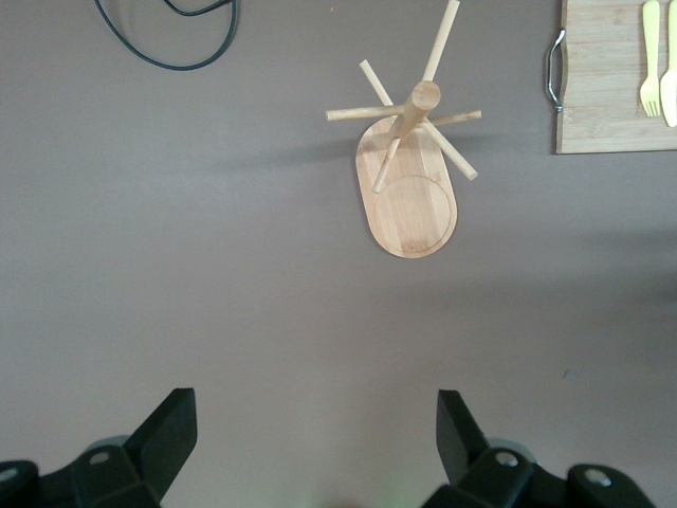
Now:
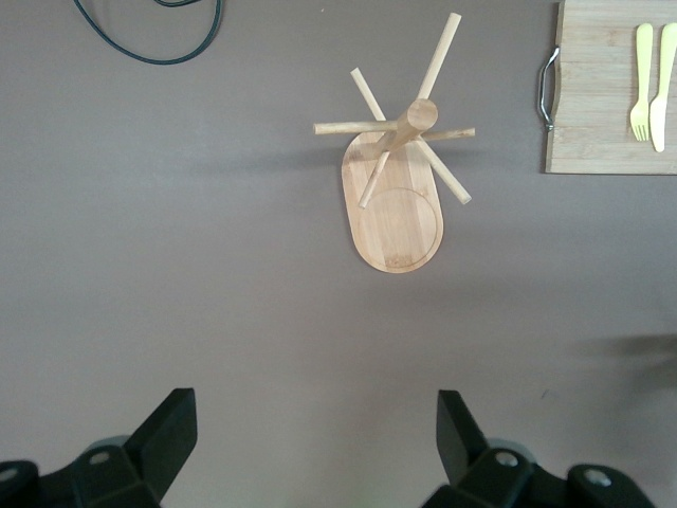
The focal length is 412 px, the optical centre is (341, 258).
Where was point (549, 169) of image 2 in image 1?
[560, 150]
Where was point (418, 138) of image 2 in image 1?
[425, 120]
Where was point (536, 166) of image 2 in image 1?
[547, 148]
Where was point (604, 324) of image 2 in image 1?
[623, 302]
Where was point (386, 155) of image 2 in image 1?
[397, 141]
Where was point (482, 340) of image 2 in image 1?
[501, 321]
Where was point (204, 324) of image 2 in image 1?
[231, 313]
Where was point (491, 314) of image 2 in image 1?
[508, 296]
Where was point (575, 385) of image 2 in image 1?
[597, 364]
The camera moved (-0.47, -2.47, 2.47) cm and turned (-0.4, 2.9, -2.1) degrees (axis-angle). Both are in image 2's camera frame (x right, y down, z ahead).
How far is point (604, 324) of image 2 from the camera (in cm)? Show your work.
Same point in image 1: (623, 302)
Lens distortion: small
Corrected for the turn = (623, 302) rotated by (0.4, -2.9, 2.1) degrees = (592, 307)
Shift in y = 307 - 324 = -17 px
Pixels from centre = 307 - 258 = 49 px
Depth = (focal length × move down - pixels from centre × move ahead) / shift = (412 × (-2.47) - 49 × 2.47) / (-17) = (-1017.64 - 121.03) / (-17) = -1138.67 / (-17) = 67.0 cm
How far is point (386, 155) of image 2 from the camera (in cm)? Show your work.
Same point in image 1: (397, 141)
Lens distortion: small
Corrected for the turn = (397, 141) rotated by (0.4, -2.9, 2.1) degrees = (380, 140)
Shift in y = 140 - 155 = -15 px
Pixels from centre = 140 - 258 = -118 px
Depth = (focal length × move down - pixels from centre × move ahead) / shift = (412 × (-2.47) - (-118) × 2.47) / (-15) = (-1017.64 - (-291.46)) / (-15) = -726.18 / (-15) = 48.4 cm
